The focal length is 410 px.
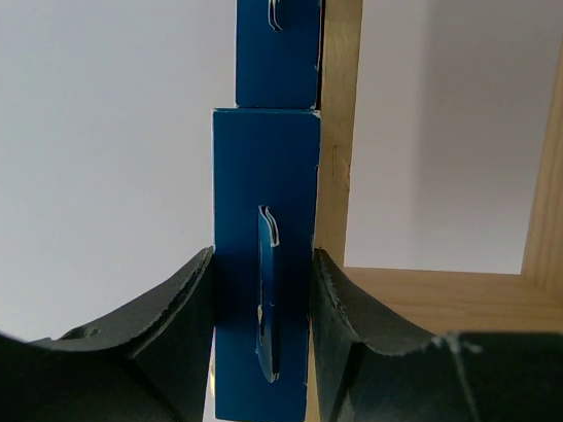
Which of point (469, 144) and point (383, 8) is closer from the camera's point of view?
point (383, 8)

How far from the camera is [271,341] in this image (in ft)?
0.42

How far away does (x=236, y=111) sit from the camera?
4.80 inches

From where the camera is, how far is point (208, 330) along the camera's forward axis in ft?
0.41

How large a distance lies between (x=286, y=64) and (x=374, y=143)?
0.36 meters

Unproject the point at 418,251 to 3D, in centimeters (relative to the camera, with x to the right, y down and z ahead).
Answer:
(16.9, 5.0, 50.1)

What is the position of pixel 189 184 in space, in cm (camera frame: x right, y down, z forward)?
(-10.7, -3.1, 47.2)

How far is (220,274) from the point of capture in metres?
0.13

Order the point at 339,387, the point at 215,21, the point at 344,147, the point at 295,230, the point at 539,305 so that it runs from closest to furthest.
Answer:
1. the point at 339,387
2. the point at 295,230
3. the point at 344,147
4. the point at 539,305
5. the point at 215,21

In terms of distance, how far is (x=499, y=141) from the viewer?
1.535 ft

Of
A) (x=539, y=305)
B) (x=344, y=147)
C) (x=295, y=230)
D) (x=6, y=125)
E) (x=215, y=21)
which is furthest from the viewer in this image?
(x=6, y=125)

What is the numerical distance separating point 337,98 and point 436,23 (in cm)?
35.0

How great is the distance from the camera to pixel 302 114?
121 millimetres

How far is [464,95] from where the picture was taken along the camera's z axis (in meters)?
0.46

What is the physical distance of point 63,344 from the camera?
0.210ft

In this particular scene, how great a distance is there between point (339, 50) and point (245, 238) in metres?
0.09

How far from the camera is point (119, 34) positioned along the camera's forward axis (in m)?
0.43

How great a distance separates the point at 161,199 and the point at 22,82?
0.654ft

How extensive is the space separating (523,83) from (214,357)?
46.8cm

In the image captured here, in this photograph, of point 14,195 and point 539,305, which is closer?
point 539,305

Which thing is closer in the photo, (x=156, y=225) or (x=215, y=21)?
(x=215, y=21)

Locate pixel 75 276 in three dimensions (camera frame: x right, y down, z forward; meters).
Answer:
(-0.255, 0.081, 0.498)

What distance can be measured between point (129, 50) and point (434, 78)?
34.1 cm
